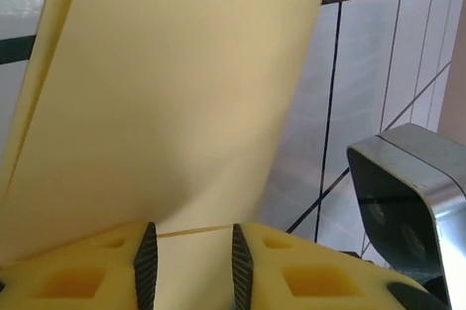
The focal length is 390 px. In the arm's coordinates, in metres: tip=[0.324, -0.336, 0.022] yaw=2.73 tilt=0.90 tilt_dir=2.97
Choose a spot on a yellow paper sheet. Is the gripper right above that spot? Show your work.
Yellow paper sheet: pixel (156, 125)
Going straight down, the gripper lands at: (156, 221)
Gap right in the image ≈ 0.000 m
Gap up in the image ≈ 0.026 m
Image right, in the arm's axes = (cos(yaw), sin(yaw)) = (cos(2.73), sin(2.73)) = (-0.916, 0.400)
Image up, in the arm's axes = (-sin(yaw), cos(yaw)) = (-0.400, -0.916)
Move = gap right * image right + gap up * image up = 0.000 * (-0.916, 0.400) + 0.026 * (-0.400, -0.916) = (-0.010, -0.024) m
New position = tip + move = (0.324, -0.336) + (-0.010, -0.024) = (0.314, -0.360) m
Length of the move = sqrt((-0.010)^2 + (-0.024)^2) = 0.026 m
Lined up (within 0.02 m)? 0.026 >= 0.02, so no
